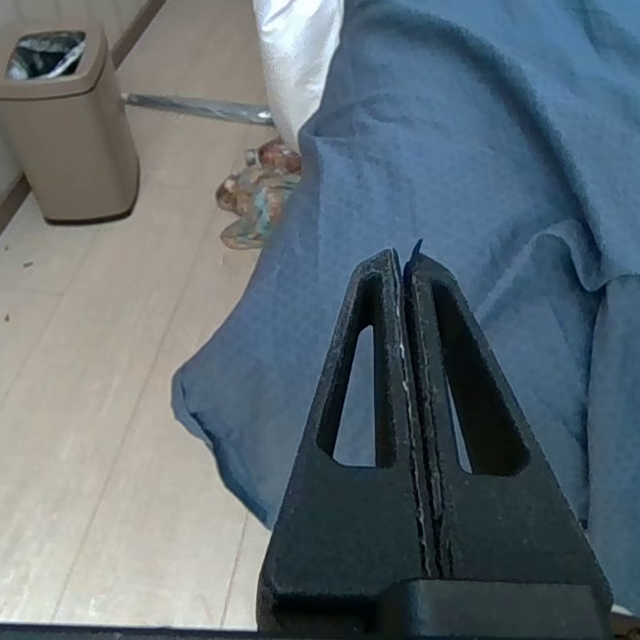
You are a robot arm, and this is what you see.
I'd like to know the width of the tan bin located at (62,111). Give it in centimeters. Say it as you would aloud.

nineteen centimetres

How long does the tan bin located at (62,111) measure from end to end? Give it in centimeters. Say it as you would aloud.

thirty-three centimetres

